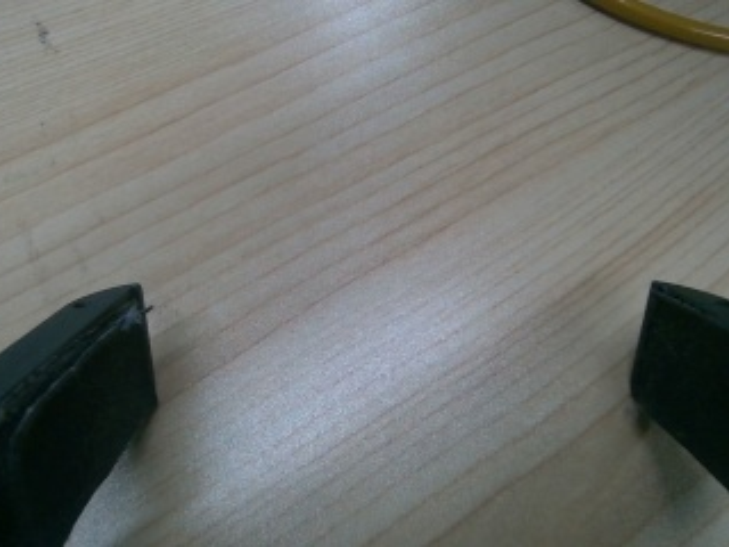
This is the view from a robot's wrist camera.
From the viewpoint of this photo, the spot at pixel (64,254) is 11.9 cm away.
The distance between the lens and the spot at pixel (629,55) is 16.1 cm.
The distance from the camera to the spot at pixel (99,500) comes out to 9.6 cm.
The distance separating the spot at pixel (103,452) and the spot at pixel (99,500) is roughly 3.2 cm.
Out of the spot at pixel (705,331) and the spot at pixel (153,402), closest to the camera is the spot at pixel (705,331).
